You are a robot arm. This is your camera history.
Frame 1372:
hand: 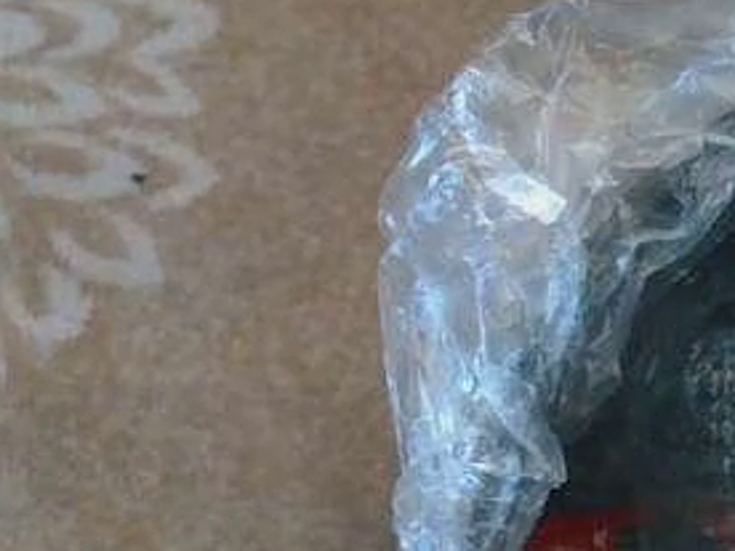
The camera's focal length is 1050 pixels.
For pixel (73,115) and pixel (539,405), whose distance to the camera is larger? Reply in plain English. Pixel (73,115) is more distant.
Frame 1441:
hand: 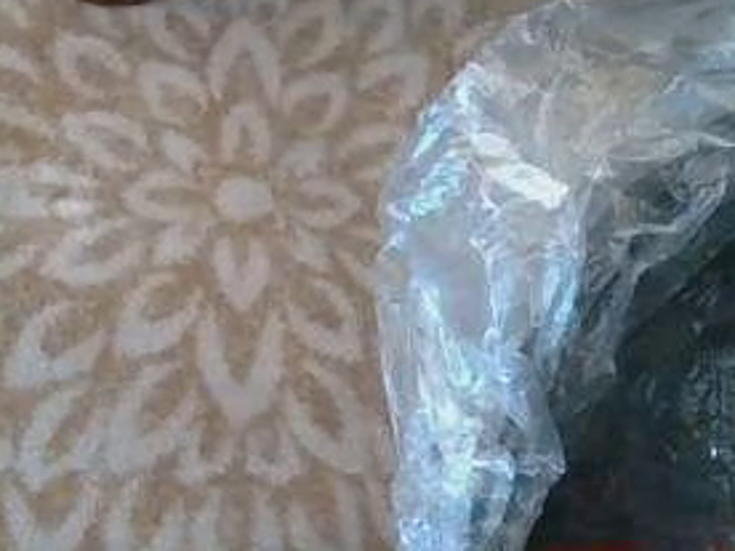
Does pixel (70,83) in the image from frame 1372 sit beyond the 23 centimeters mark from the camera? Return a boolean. True
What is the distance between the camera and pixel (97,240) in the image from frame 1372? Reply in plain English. 49.1 centimeters, roughly.
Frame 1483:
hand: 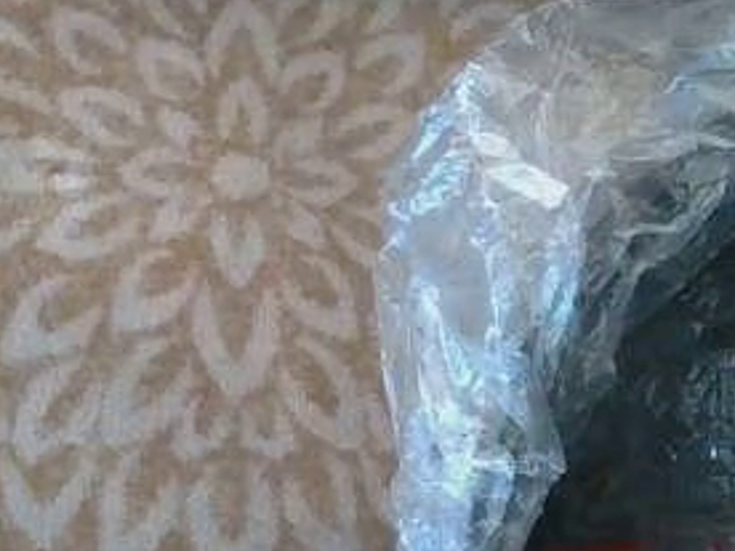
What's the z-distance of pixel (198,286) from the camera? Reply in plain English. 54.3 centimeters.
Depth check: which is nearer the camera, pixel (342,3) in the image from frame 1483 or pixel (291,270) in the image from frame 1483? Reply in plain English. The nearer one is pixel (291,270) in the image from frame 1483.
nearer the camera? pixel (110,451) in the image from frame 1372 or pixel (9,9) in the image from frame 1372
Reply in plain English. I'd say pixel (110,451) in the image from frame 1372.
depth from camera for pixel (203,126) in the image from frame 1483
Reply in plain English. About 59.7 centimeters from the camera.
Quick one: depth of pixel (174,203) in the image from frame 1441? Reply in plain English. Roughly 57.3 centimeters.
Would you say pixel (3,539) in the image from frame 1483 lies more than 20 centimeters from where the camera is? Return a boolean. True
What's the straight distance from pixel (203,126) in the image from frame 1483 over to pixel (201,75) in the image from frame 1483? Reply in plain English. 3.7 centimeters
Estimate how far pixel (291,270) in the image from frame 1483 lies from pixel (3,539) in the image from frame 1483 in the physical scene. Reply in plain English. Around 19.6 centimeters.
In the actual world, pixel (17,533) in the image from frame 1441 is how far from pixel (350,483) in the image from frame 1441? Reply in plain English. Somewhere around 15.4 centimeters.
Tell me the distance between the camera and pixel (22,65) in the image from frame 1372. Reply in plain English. About 52.8 centimeters from the camera.
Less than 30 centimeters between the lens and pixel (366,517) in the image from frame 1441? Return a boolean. False
